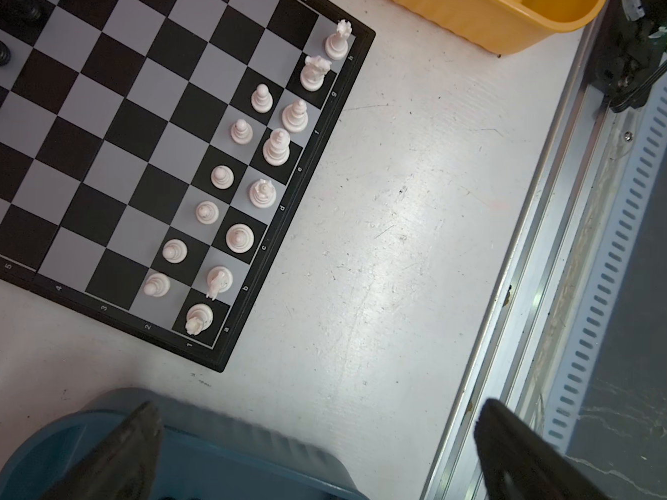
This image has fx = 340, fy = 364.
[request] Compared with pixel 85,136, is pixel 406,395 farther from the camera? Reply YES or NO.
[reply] YES
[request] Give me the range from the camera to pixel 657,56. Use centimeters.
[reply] approximately 34.6 centimeters
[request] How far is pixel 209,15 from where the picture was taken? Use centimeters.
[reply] approximately 23.7 centimeters
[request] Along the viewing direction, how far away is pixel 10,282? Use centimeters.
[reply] approximately 22.8 centimeters
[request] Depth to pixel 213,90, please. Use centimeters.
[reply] approximately 24.0 centimeters
